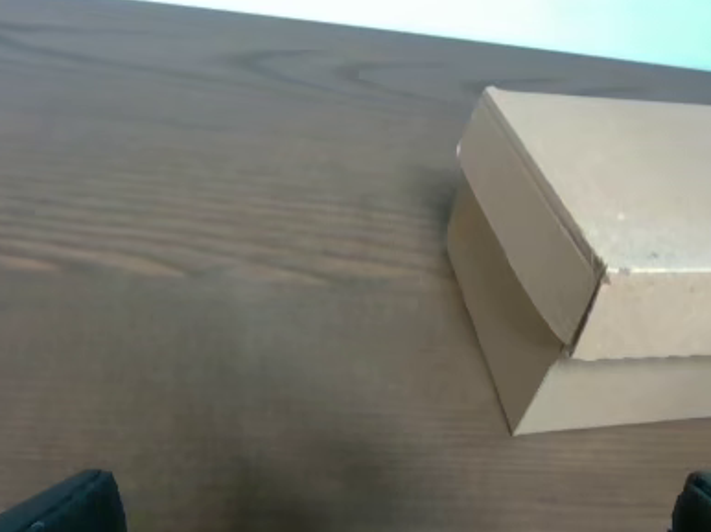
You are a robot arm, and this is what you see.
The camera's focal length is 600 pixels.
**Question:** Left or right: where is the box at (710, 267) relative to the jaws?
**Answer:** Right

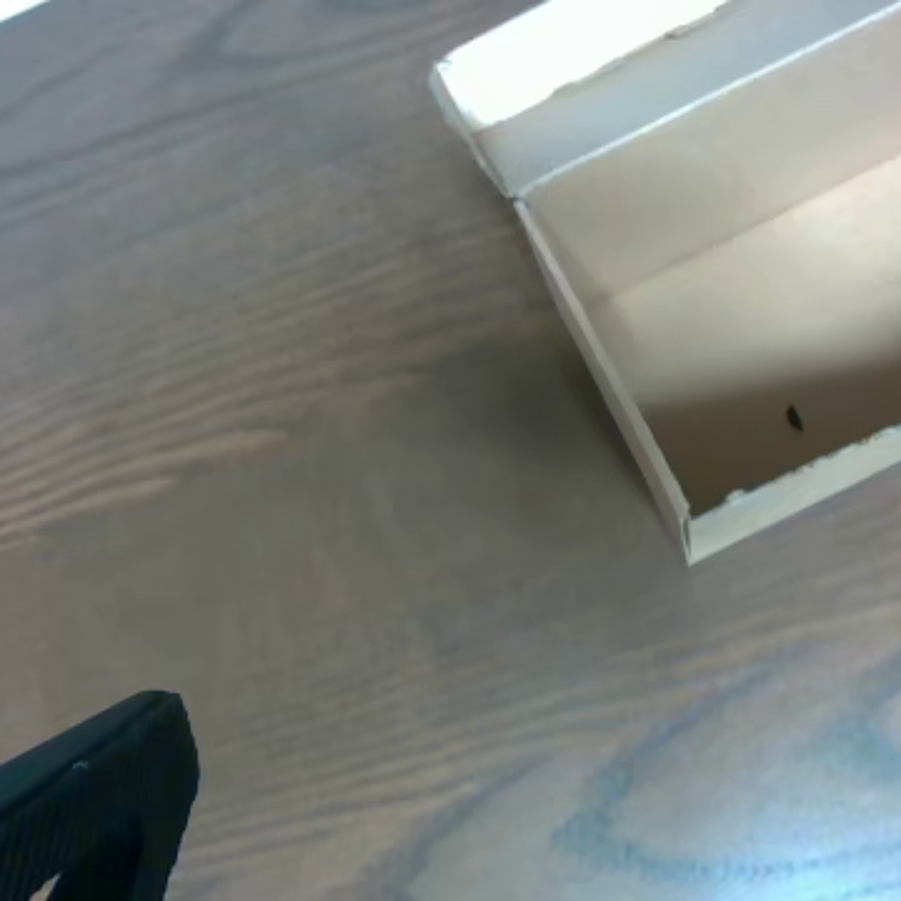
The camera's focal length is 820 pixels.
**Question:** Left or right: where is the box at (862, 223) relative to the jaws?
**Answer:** Right

